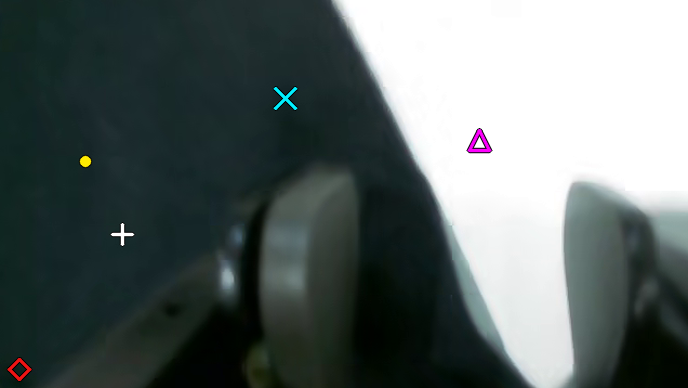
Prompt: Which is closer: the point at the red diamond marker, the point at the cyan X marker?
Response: The point at the cyan X marker

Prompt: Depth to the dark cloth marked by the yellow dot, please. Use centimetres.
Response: Approx. 16.9 centimetres

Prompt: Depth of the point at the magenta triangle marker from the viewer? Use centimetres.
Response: Approx. 15.0 centimetres

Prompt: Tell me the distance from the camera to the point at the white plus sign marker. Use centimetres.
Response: Approx. 16.7 centimetres

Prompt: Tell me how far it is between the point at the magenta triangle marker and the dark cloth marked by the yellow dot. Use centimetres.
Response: Approx. 10.1 centimetres

